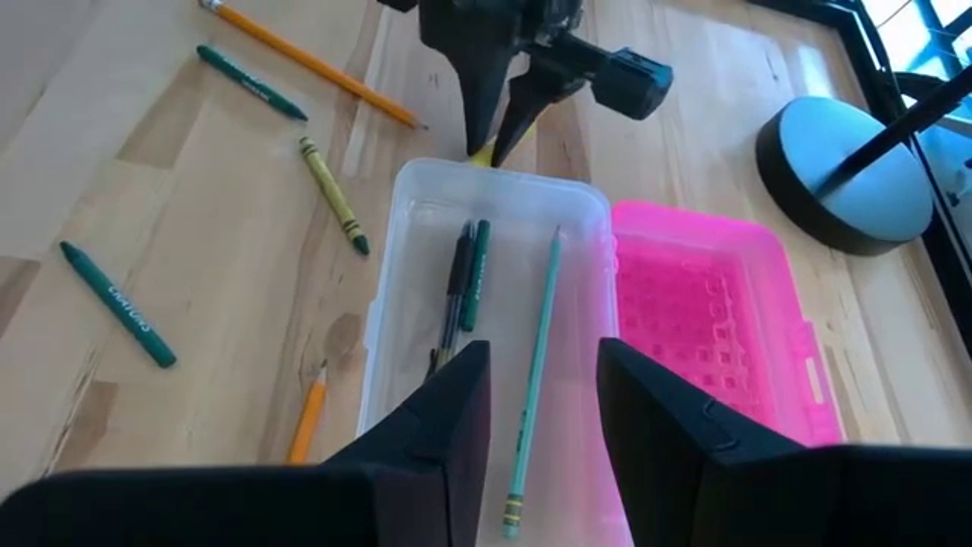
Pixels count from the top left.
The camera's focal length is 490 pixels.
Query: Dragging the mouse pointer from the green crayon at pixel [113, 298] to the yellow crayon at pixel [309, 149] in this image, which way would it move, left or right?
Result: Right.
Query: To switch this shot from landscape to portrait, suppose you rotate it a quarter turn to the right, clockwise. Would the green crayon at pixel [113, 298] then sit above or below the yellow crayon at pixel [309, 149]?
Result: Above.
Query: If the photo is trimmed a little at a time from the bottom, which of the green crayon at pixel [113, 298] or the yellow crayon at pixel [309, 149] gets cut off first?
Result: The green crayon.
